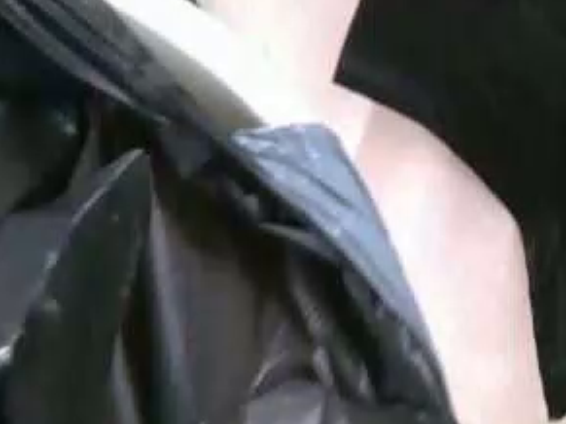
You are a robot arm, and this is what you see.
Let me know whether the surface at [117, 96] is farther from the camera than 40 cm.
No.

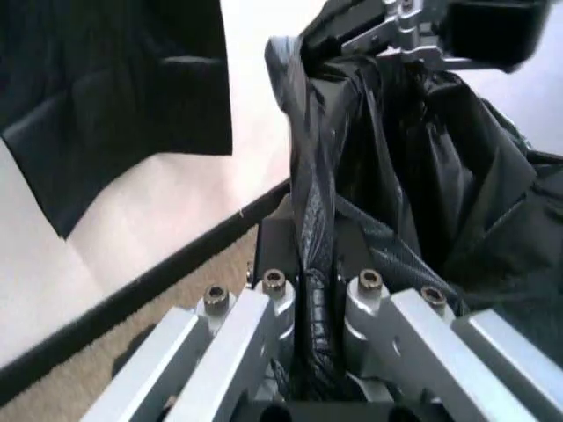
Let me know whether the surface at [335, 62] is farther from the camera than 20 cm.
No.

